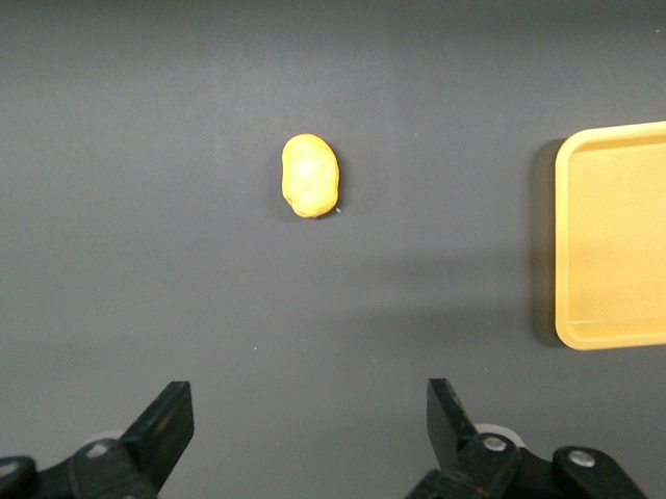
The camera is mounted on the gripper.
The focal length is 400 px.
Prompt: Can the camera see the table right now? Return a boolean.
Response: True

